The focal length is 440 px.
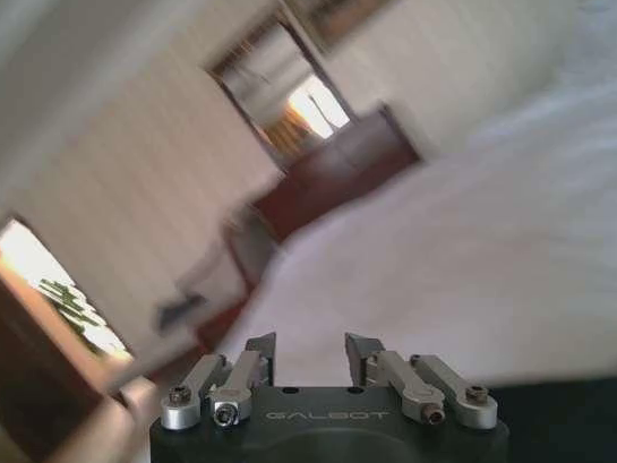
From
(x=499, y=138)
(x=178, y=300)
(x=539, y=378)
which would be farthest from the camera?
(x=178, y=300)

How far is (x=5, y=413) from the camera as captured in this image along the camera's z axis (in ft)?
12.388

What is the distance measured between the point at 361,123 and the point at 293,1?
1.086m

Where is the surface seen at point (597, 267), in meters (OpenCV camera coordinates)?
(0.259, 0.033, 0.406)

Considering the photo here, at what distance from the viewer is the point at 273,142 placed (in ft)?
11.323

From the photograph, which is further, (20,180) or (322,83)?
(20,180)

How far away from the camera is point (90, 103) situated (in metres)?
3.651

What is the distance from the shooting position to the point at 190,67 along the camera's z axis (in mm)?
3450

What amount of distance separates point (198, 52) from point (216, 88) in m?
0.298

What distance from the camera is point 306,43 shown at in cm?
323.9

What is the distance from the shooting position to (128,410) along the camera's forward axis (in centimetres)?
350.0

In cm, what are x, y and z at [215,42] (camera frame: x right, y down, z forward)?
(-70.5, -142.9, 337.0)

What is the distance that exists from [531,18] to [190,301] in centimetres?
321.2

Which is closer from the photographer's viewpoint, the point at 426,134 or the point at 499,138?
the point at 499,138

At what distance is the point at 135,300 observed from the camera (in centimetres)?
407.8

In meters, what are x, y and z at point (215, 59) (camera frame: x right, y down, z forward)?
(-0.704, -1.298, 3.364)

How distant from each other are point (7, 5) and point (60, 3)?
0.944 feet

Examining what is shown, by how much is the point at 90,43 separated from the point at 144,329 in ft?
8.192

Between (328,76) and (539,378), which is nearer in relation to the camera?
(539,378)

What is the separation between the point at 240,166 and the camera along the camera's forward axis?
3587mm

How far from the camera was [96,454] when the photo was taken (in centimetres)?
318.0

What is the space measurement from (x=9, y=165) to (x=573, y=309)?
4.502m

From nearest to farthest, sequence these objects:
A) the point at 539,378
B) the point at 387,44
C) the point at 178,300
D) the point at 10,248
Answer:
the point at 539,378 < the point at 387,44 < the point at 178,300 < the point at 10,248
